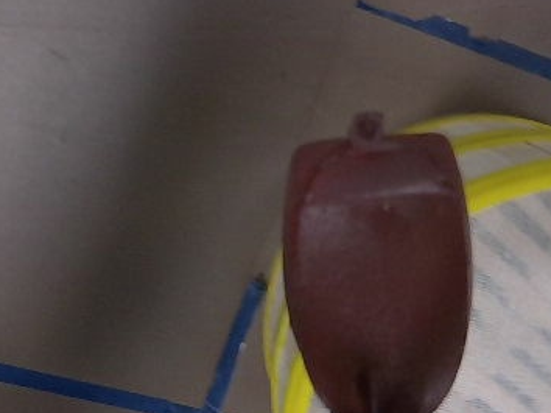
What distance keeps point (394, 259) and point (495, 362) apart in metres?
0.203

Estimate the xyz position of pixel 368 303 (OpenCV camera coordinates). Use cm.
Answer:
(1.7, 1.8, 13.1)

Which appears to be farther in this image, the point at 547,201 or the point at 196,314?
the point at 196,314

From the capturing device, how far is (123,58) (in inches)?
13.66

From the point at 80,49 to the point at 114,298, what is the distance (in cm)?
12.6

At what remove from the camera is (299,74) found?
35.6 cm

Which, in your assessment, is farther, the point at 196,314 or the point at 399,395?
the point at 196,314

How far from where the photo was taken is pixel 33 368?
1.263ft

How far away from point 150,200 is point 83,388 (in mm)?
109

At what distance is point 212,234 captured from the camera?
373 millimetres

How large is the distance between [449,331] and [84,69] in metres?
0.262

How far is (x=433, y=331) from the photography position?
13.2 centimetres

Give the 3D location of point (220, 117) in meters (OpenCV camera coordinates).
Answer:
(-0.027, -0.044, 0.358)

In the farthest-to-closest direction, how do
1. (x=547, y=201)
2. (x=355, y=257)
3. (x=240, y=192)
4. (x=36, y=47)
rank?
(x=240, y=192), (x=36, y=47), (x=547, y=201), (x=355, y=257)

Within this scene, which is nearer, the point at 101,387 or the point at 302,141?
the point at 302,141

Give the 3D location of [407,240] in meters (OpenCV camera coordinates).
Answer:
(0.023, 0.006, 0.127)

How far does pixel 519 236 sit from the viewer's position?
0.966 feet

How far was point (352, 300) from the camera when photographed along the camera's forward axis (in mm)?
131

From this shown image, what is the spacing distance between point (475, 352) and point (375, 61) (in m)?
0.149

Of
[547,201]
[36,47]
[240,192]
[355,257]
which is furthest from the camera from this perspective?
[240,192]

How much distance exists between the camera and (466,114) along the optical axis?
36.7cm

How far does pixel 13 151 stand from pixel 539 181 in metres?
0.243

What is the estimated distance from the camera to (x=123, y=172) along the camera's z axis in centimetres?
36.1
